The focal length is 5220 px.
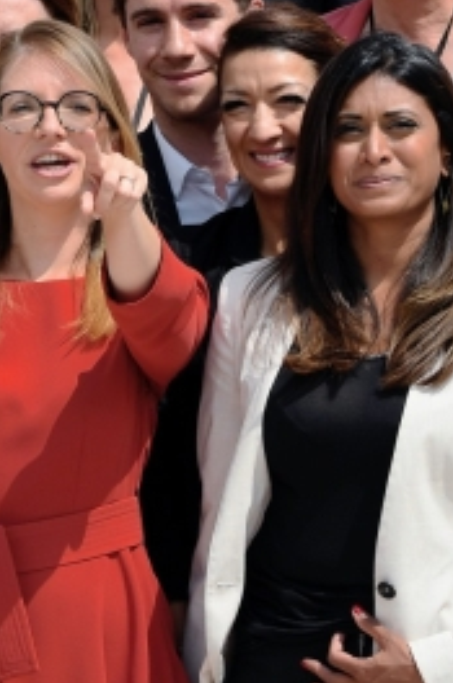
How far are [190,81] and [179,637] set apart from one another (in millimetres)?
1887

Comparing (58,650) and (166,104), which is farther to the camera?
(166,104)

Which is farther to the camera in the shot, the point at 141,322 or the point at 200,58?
the point at 200,58

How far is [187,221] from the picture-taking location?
11.1 meters

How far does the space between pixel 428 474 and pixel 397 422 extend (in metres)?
0.11

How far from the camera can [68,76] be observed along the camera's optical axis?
947cm

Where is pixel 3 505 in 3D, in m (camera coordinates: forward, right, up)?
(9.30, -0.40, -0.29)

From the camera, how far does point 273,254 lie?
404 inches

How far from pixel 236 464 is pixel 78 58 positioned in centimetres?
81

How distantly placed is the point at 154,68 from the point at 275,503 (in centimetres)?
216

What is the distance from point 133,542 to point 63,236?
59 centimetres

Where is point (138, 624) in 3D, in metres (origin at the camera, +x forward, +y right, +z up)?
(9.36, -0.16, -0.51)

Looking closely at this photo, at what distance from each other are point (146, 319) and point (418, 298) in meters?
0.50

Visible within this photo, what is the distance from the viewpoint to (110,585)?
368 inches

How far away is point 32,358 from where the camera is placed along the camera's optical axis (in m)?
9.37

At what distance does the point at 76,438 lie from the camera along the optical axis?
9318 millimetres

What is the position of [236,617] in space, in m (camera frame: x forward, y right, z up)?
(9.36, 0.02, -0.49)

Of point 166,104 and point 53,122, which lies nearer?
point 53,122

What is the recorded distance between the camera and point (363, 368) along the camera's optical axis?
365 inches

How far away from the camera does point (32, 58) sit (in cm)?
951

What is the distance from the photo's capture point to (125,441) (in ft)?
30.9
